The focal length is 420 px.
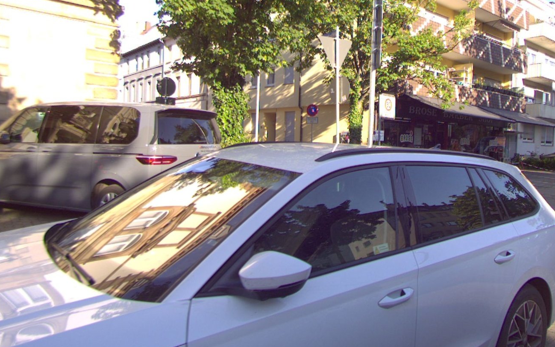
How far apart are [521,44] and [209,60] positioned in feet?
73.0

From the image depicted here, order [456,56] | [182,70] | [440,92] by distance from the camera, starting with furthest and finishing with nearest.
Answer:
[456,56] → [440,92] → [182,70]

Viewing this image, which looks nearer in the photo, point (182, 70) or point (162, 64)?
point (182, 70)

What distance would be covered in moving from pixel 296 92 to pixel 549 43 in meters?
20.8

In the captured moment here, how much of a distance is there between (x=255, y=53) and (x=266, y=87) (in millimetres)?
16450

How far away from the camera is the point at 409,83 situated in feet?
61.4

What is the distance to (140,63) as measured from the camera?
46.7 m

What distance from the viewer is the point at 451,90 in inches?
664

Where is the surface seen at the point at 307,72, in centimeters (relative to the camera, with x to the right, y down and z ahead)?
(167, -540, 2319)

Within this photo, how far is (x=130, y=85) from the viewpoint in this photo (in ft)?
161

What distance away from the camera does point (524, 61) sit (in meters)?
25.2

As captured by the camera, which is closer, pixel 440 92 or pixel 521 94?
pixel 440 92

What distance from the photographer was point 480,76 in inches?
980

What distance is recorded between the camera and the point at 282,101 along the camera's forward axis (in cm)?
2514

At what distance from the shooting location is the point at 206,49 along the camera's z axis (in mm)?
10674

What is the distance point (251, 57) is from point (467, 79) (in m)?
16.8

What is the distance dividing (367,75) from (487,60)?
10.9 metres

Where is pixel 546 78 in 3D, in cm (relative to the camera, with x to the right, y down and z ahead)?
(1958, -664, 2895)

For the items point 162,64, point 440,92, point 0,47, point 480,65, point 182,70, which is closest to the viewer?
point 0,47

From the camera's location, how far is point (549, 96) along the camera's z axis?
102 feet

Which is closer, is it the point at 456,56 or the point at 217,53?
the point at 217,53

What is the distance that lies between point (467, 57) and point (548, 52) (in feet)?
43.4

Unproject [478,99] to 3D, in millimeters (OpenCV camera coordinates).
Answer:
(11039, -3871, 22250)
